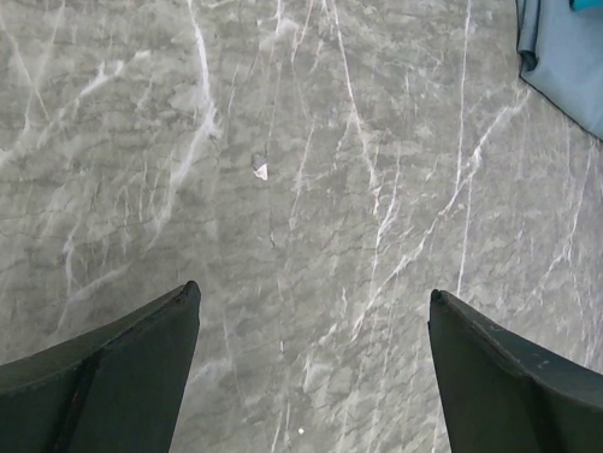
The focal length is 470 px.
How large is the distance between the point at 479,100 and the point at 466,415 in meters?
0.383

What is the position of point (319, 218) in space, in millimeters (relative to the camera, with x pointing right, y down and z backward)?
(12, -5, -305)

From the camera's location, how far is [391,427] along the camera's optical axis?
1.101 ft

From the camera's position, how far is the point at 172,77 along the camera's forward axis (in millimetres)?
250

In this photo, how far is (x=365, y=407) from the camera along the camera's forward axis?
32.1 centimetres

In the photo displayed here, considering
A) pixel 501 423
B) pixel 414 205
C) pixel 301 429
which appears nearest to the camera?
pixel 501 423

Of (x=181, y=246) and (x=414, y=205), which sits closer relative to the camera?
(x=181, y=246)

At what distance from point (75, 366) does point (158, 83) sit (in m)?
0.191

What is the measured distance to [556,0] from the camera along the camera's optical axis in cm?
46.9

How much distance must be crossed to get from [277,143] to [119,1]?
0.108 meters

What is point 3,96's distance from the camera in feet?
0.671

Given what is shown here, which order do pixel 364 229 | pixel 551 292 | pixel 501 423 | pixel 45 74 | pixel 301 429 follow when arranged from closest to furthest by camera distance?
1. pixel 501 423
2. pixel 45 74
3. pixel 301 429
4. pixel 364 229
5. pixel 551 292

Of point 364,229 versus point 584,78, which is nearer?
point 364,229

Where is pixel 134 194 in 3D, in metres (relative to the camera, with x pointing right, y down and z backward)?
(-0.081, -0.015, -0.235)

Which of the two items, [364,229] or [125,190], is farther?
[364,229]

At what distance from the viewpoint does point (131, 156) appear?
235 mm

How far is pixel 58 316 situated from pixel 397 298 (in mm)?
224

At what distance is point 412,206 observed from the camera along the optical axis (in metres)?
0.362

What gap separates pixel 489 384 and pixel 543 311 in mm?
460

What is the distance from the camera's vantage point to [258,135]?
28.0 cm

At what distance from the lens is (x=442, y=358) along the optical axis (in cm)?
12.9

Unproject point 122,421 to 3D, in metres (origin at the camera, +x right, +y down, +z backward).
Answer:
(-0.037, 0.040, -0.098)

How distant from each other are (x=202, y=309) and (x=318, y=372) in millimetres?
92
